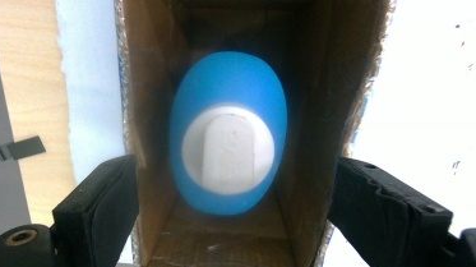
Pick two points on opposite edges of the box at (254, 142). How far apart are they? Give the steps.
Actual size: about 9.9 cm
Endpoints: (126, 142), (349, 142)
Size in the image = 349 - 126 = 223 px
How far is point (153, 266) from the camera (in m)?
0.158
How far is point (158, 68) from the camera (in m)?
0.157
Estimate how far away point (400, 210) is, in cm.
6.8
